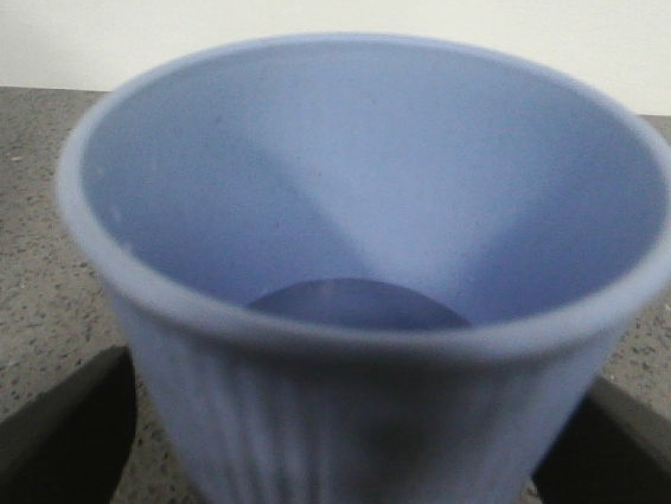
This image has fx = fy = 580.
Could you estimate how far the cup at (368,195) is from the camera?
0.122 m

Could you estimate how far the point at (506,472) is from the camera?
0.075 m

Could you estimate how far the point at (173,38) is from the camera?
0.325 m

Could you estimate how far the point at (330,88) is from the camera?
0.113 m

Could you estimate how far the point at (430,74) is from the camera?
0.112 m

Could you estimate how far the point at (656,377) is from the camera?
0.192 m

Of the point at (311,302) and the point at (611,87), is the latter farther from the camera?
yes

